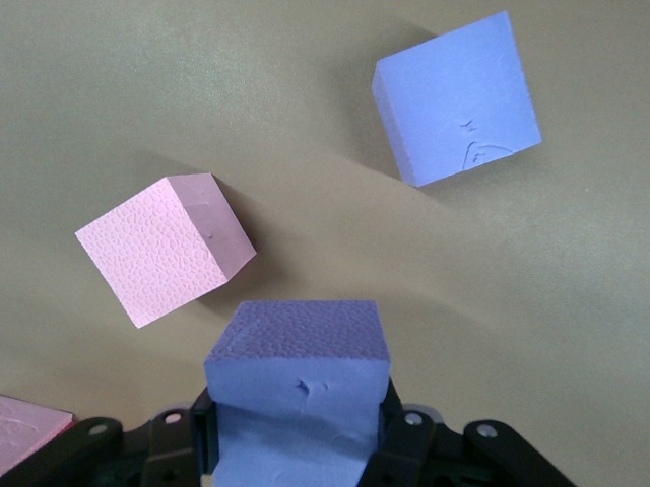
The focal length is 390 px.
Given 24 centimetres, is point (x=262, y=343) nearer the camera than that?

Yep

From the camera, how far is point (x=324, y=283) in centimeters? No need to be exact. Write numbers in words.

Twenty-six centimetres

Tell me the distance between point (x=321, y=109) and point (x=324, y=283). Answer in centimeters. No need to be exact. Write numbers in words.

Eleven centimetres

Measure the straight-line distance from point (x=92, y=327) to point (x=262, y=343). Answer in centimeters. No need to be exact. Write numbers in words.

Twenty-one centimetres

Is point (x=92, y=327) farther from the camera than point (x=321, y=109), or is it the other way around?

Point (x=92, y=327)

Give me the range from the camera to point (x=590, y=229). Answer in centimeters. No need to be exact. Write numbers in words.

Twenty-four centimetres

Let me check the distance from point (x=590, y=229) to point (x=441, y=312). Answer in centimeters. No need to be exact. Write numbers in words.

Eleven centimetres

